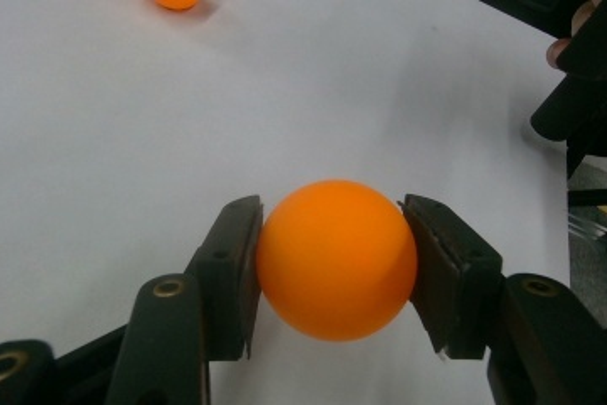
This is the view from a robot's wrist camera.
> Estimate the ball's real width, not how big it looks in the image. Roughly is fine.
Around 0.03 metres.
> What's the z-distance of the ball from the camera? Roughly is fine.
Around 0.07 metres.
